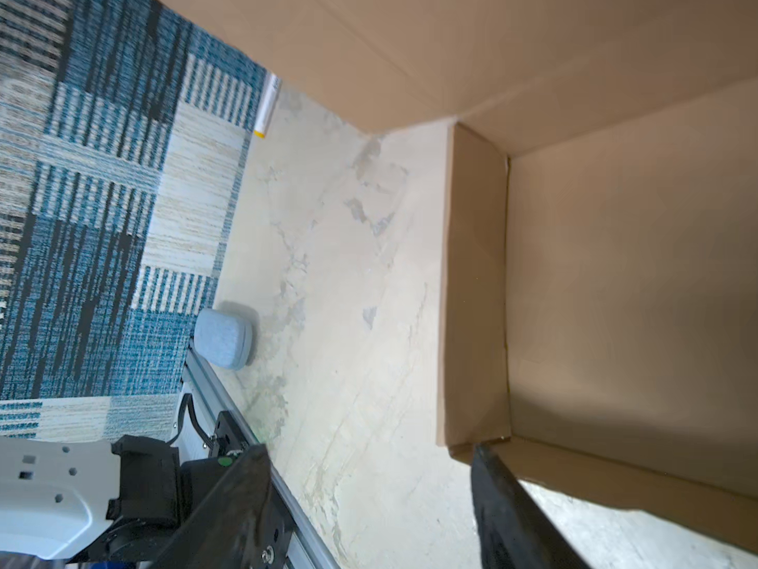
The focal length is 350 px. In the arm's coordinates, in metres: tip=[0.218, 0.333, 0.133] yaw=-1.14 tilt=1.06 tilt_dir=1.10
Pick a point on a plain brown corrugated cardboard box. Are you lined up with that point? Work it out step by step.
Plain brown corrugated cardboard box: at (655, 340)
Where the gripper would land if lowered vertically: (557, 430)
Gap right in the picture ≈ 0.047 m
Gap up in the picture ≈ 0.038 m
Picture right, in the arm's axes = (cos(yaw), sin(yaw)) = (cos(-1.14), sin(-1.14)) = (0.418, -0.909)
Picture up, in the arm's axes = (-sin(yaw), cos(yaw)) = (0.909, 0.418)
Move = gap right × picture right + gap up × picture up = 0.047 × (0.418, -0.909) + 0.038 × (0.909, 0.418) = (0.054, -0.027) m
Goal = tip + move = (0.218, 0.333) + (0.054, -0.027) = (0.272, 0.306) m
Distance to move = √(0.054² + (-0.027)²) = 0.060 m
Lined up (within 0.02 m)? 0.060 ≥ 0.02, so no
